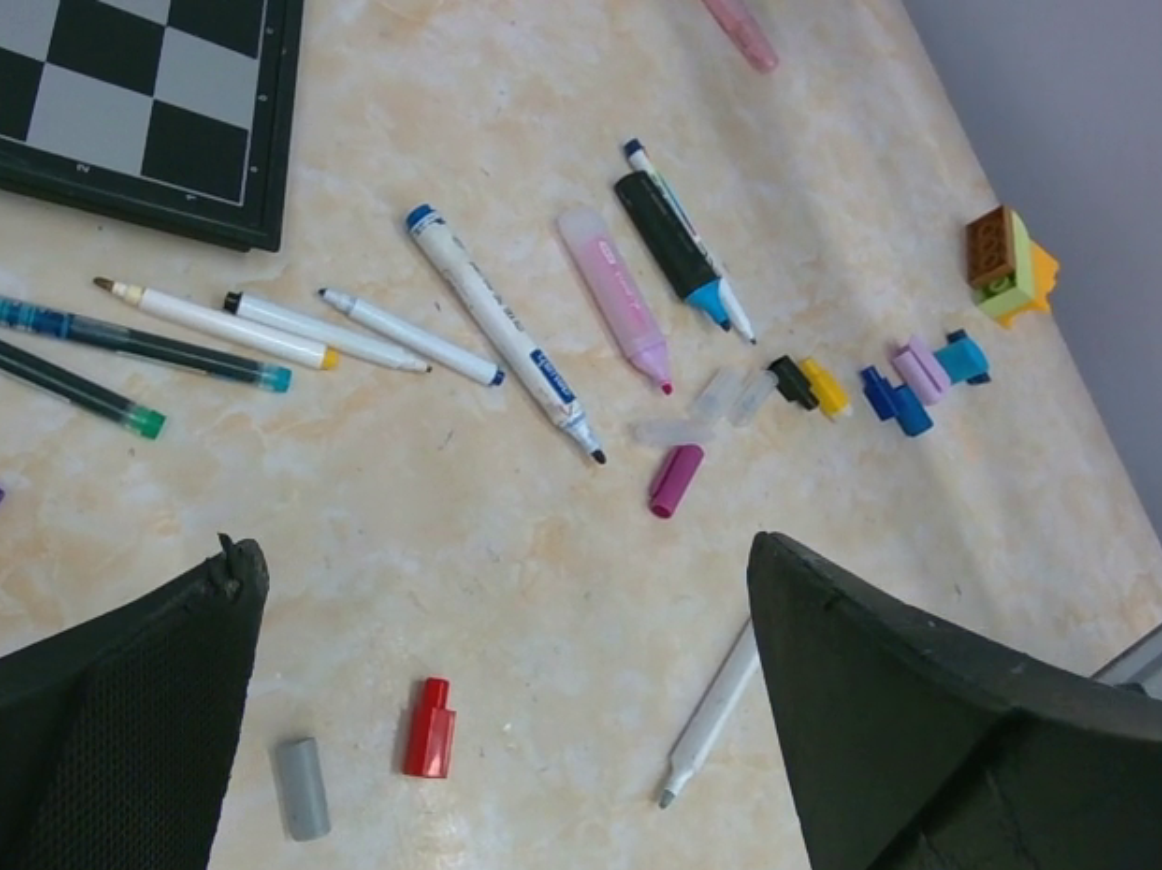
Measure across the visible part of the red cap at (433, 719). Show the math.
True size ≈ 3.3 cm
Endpoints: (424, 777), (440, 680)
Size in pixels = √((440 − 424)² + (777 − 680)²) = 98 px
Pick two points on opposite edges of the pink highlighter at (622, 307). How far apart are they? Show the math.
True size ≈ 10.2 cm
Endpoints: (573, 209), (666, 393)
Size in pixels = √((666 − 573)² + (393 − 209)²) = 206 px
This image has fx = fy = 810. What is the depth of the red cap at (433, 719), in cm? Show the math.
Depth = focal length × true size ÷ size in pixels = 810 × 3.3 ÷ 98 = 27.3 cm
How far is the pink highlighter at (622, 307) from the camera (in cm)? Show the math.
Depth = focal length × true size ÷ size in pixels = 810 × 10.2 ÷ 206 = 40.1 cm
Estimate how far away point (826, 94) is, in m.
0.596
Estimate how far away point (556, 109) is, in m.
0.440
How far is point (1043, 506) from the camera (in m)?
0.559
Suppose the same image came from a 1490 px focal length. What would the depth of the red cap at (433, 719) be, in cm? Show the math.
Depth = focal length × true size ÷ size in pixels = 1490 × 3.3 ÷ 98 = 50.2 cm
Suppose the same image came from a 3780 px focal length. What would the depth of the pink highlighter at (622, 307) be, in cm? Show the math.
Depth = focal length × true size ÷ size in pixels = 3780 × 10.2 ÷ 206 = 187.2 cm
